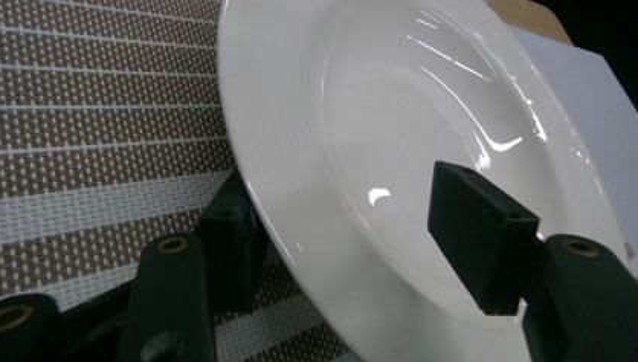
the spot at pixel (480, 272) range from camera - 77 millimeters.
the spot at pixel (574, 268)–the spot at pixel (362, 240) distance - 49 millimeters.
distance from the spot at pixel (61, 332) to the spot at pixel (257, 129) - 56 millimeters.
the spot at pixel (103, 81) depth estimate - 101 millimeters.
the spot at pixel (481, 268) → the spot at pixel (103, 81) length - 119 millimeters.
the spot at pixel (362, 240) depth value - 96 millimeters.
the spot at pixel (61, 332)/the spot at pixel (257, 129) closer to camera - The spot at pixel (61, 332).
